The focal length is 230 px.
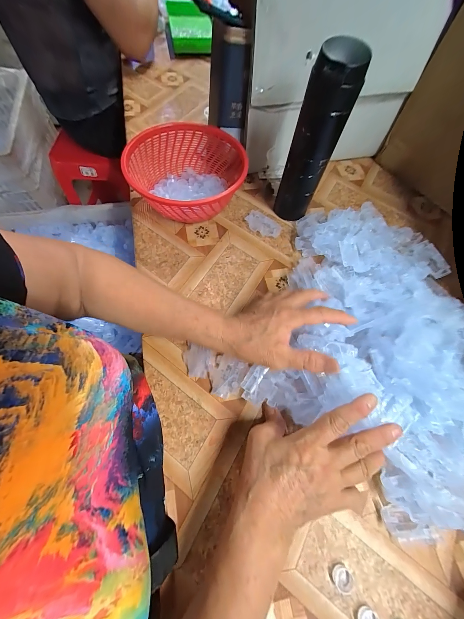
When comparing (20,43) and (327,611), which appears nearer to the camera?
(327,611)

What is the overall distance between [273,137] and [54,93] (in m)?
0.738

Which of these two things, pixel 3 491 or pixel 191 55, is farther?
pixel 191 55

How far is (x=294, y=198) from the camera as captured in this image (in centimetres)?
40.6

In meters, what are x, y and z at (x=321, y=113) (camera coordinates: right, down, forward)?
(0.109, -0.238, 0.278)

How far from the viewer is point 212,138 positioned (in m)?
0.439

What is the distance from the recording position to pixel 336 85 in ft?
0.822

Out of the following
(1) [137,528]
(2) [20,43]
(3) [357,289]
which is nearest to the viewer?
(1) [137,528]

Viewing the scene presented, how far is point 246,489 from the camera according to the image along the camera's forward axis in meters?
0.220

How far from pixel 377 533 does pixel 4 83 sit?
2153 millimetres

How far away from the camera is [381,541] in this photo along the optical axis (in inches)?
10.41

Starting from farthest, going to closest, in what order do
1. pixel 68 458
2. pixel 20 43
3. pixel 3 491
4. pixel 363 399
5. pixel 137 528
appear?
pixel 20 43 > pixel 363 399 > pixel 137 528 > pixel 68 458 > pixel 3 491

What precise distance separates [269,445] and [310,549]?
0.137 metres

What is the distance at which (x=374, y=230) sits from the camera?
406 millimetres

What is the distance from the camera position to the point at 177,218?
40.1cm

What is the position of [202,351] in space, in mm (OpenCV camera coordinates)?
(-43, 60, 332)

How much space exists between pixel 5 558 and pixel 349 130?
0.714 m

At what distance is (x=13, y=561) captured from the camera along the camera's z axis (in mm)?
116

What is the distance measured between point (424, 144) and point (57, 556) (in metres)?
0.755

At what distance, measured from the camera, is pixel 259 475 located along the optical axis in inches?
8.79

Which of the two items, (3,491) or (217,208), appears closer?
(3,491)

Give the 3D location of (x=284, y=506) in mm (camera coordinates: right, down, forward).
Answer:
(48, 183, 212)

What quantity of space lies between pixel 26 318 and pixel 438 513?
44.3 centimetres
